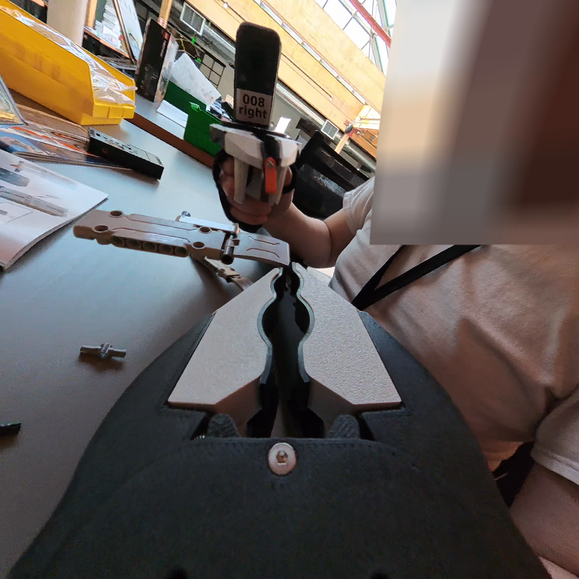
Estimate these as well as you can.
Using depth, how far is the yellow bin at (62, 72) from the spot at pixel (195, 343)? about 60.4 centimetres
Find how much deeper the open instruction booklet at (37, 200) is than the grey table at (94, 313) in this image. about 5.5 centimetres
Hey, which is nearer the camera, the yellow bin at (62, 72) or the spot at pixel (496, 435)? the spot at pixel (496, 435)
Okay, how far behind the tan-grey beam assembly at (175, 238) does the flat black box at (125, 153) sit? about 26.1 centimetres
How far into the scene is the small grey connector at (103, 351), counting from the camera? about 15.4 centimetres
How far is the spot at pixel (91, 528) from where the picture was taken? about 4.2 centimetres
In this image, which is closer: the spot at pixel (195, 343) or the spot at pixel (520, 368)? the spot at pixel (195, 343)
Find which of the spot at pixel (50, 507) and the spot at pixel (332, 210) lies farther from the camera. the spot at pixel (332, 210)
